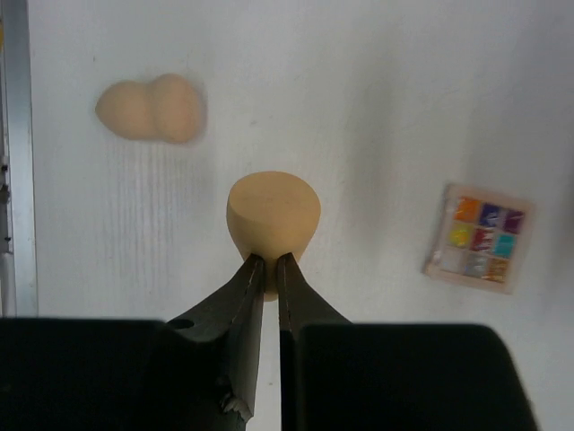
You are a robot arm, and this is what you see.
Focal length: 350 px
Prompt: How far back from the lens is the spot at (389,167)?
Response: About 0.26 m.

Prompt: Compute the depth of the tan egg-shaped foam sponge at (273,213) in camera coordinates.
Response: About 0.13 m.

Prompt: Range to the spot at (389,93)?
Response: About 0.26 m.

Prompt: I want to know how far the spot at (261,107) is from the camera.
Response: About 0.24 m.

